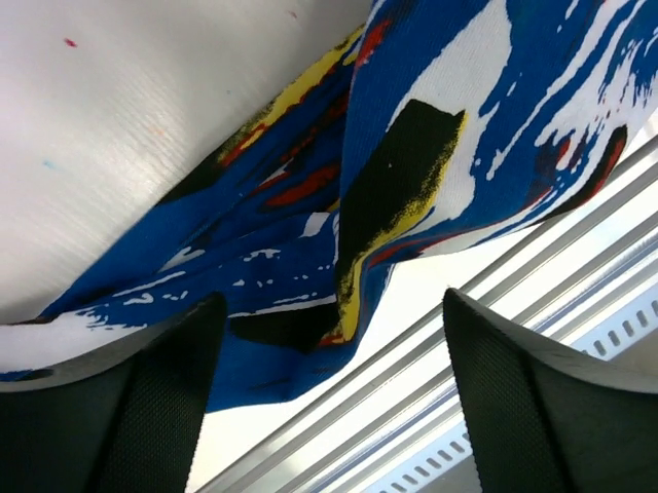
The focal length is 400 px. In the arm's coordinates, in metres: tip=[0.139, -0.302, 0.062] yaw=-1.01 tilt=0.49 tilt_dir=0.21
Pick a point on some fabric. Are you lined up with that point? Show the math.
Fabric: at (316, 226)
Where the gripper would land: (317, 259)
Offset right in the image ~ 0.001 m
Offset up in the image ~ 0.013 m
Image right, in the arm's axes = (cos(yaw), sin(yaw)) = (cos(-1.01), sin(-1.01)) = (0.532, -0.847)
Image up, in the arm's axes = (-sin(yaw), cos(yaw)) = (0.847, 0.532)
Move = offset right * image right + offset up * image up = 0.001 * (0.532, -0.847) + 0.013 * (0.847, 0.532) = (0.012, 0.006) m
Target = tip + move = (0.139, -0.302) + (0.012, 0.006) = (0.151, -0.296) m
Distance to move = sqrt(0.012**2 + 0.006**2) = 0.013 m
Lined up (within 0.02 m)? 0.013 < 0.02, so yes
